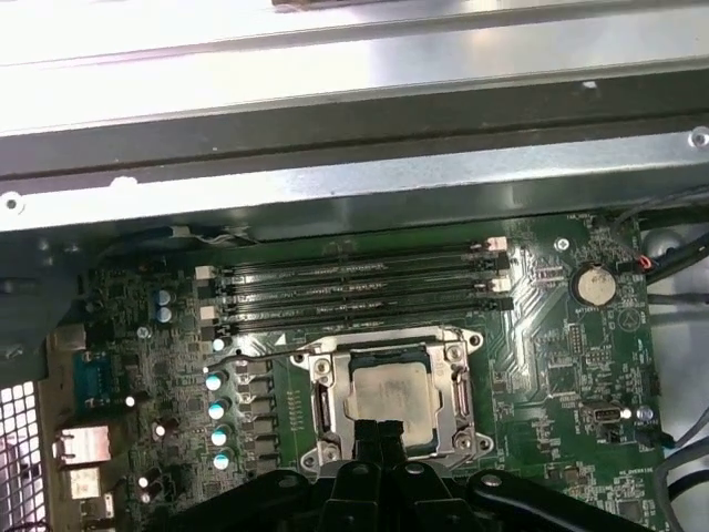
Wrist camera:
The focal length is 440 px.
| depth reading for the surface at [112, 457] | 8.2 inches |
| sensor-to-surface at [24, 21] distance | 10.2 inches |
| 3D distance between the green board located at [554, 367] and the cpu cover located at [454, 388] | 2.2 inches |
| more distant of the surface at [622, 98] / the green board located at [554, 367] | The green board located at [554, 367] |
